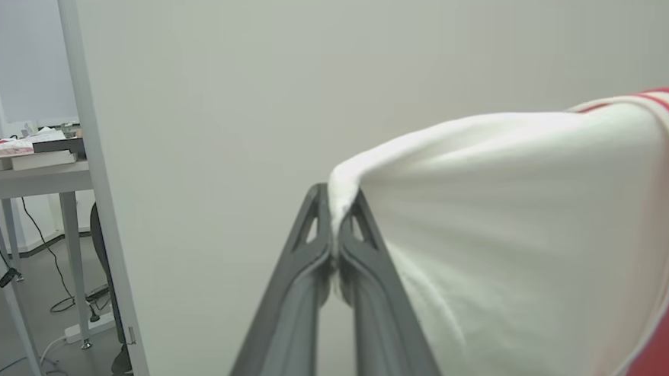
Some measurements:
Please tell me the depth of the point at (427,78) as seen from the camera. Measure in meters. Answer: 0.607 meters
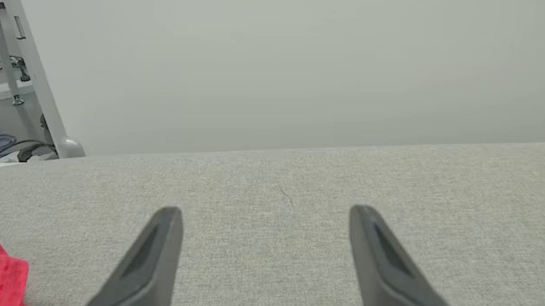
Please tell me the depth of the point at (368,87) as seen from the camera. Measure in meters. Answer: 0.670 meters
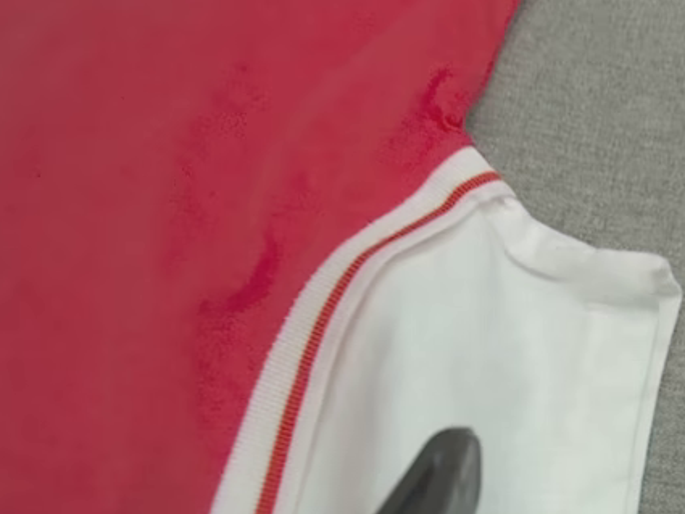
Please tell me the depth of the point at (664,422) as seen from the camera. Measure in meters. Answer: 0.164 meters
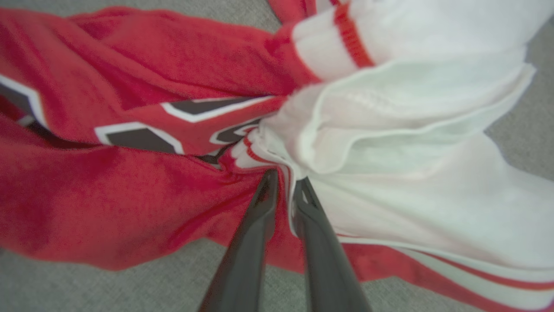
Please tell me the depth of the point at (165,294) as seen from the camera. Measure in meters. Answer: 0.104 meters
